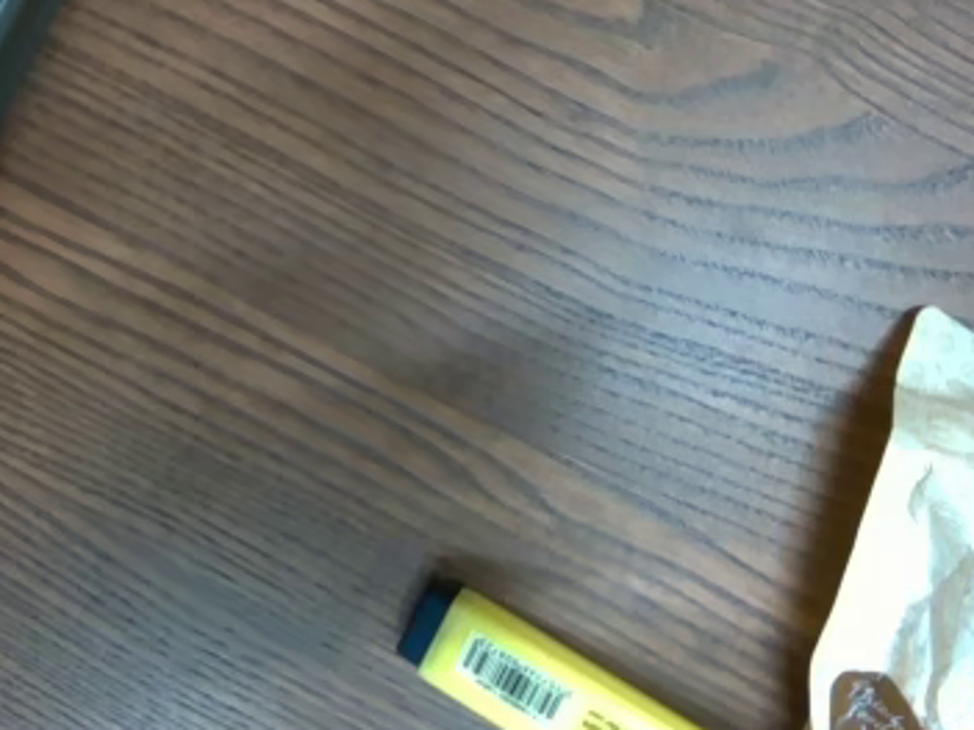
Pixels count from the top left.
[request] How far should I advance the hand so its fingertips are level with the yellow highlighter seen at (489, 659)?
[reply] Estimated 9.0 centimetres.
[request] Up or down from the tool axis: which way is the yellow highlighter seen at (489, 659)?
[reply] Shift down.
